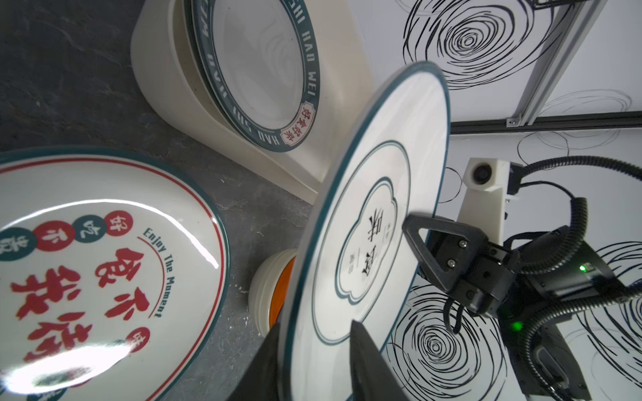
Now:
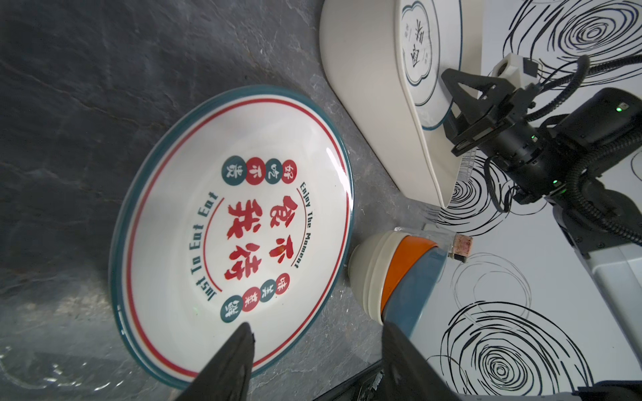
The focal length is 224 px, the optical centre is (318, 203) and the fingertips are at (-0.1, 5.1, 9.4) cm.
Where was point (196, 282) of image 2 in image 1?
out of view
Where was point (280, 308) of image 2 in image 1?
[139, 365]
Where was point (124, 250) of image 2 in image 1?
out of view
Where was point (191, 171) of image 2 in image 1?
out of view
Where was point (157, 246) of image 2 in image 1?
out of view
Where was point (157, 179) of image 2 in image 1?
out of view
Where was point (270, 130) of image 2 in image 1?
[71, 189]
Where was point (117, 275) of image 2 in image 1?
out of view
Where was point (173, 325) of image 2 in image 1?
out of view
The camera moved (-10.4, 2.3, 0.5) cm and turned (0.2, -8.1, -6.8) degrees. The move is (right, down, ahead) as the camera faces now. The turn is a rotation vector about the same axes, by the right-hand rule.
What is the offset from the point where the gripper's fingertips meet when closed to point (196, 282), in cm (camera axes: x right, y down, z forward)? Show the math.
In image 1: out of view, so can't triangulate
Depth ≈ 14.1 cm
Right of the camera ≈ -7.7 cm
Down from the camera ≈ 4.6 cm
Offset = (right, down, depth) - fingertips = (-7.7, 4.6, 14.1) - (-0.1, 5.1, 9.4) = (-7.6, -0.5, 4.7) cm
Between the fingers? no
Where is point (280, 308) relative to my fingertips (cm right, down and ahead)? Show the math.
In image 1: (139, 365)
Lens distortion: small
Without the rotation = (139, 365) rotated by (-0.2, 8.1, 6.8) degrees = (170, 332)
Parallax in x = 170 - 280 = -110 px
Pixels from centre = 170 - 318 = -148 px
Depth = (focal length × move right - pixels from centre × move ahead) / parallax = (224 × (-10.4) - (-148) × 0.5) / (-110) = (-2329.6 - (-74)) / (-110) = -2255.6 / (-110) = 20.5 cm
Right of the camera ≈ -3.5 cm
Down from the camera ≈ 8.9 cm
Offset = (right, down, depth) - fingertips = (-3.5, 8.9, 20.5) - (-0.1, 5.1, 9.4) = (-3.4, 3.8, 11.1) cm
Between the fingers? no
